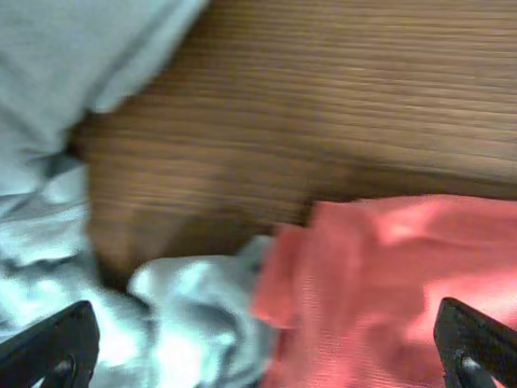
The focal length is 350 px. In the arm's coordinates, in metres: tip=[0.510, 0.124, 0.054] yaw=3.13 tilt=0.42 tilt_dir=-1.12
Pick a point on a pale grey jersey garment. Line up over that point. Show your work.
Pale grey jersey garment: at (37, 60)
Going straight down, the gripper lands at: (286, 275)
Offset right in the image ≈ -0.107 m
Offset up in the image ≈ 0.085 m
Image right, in the arm's axes = (cos(yaw), sin(yaw)) = (cos(3.13), sin(3.13)) = (-1.000, 0.012)
Image up, in the arm's axes = (-sin(yaw), cos(yaw)) = (-0.012, -1.000)
Move = offset right · image right + offset up · image up = -0.107 · (-1.000, 0.012) + 0.085 · (-0.012, -1.000) = (0.106, -0.086) m
Goal = tip + move = (0.510, 0.124) + (0.106, -0.086) = (0.616, 0.038) m
Length of the move = √(0.106² + (-0.086)²) = 0.136 m
Lined up to begin with (within 0.02 m)? 0.136 ≥ 0.02, so no
